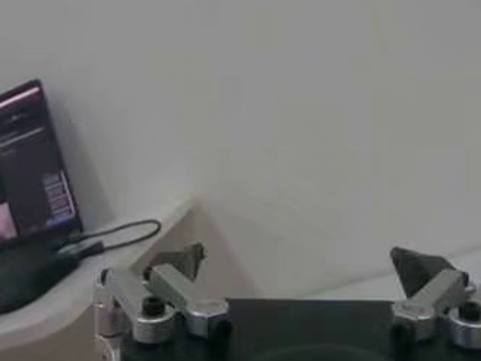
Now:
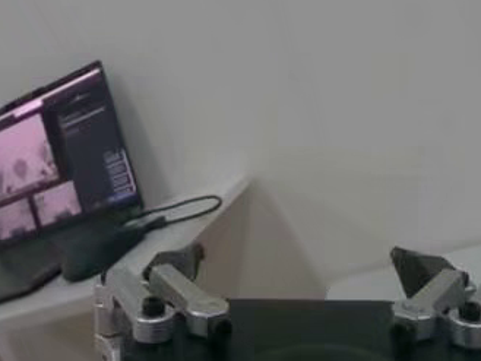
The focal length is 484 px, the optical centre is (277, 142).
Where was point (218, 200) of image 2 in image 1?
[157, 225]
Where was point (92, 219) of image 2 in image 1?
[27, 244]
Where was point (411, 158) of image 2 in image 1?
[353, 182]
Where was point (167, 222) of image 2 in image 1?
[104, 248]
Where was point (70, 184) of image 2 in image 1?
[5, 207]
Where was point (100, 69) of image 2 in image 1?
[39, 88]
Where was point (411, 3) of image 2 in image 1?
[353, 31]
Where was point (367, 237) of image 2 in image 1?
[311, 260]
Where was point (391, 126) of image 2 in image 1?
[333, 150]
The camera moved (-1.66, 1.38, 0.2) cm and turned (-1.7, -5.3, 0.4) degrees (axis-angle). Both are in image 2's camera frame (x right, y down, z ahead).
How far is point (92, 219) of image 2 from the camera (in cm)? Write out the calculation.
In image 1: (27, 244)
Lens distortion: small
With the camera's turn undone = (27, 244) rotated by (1.7, 5.3, -0.4) degrees = (83, 227)
Parallax in x = 83 - 92 = -9 px, too small to triangulate
Depth ≈ 83.0 cm
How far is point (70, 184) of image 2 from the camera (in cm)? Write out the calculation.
In image 1: (5, 207)
Lens distortion: small
With the camera's turn undone = (5, 207) rotated by (1.7, 5.3, -0.4) degrees = (62, 191)
Parallax in x = 62 - 70 = -8 px, too small to triangulate
Depth ≈ 84.7 cm
